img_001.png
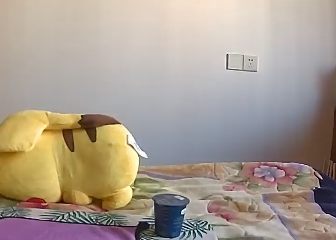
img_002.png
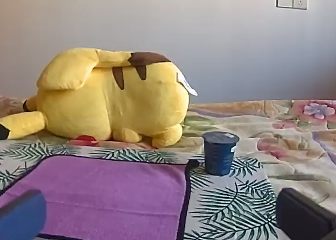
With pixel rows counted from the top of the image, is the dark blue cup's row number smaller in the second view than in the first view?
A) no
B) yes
B
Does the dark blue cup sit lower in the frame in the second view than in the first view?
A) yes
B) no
B
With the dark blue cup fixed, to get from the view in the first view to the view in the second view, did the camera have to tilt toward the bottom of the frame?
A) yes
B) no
A
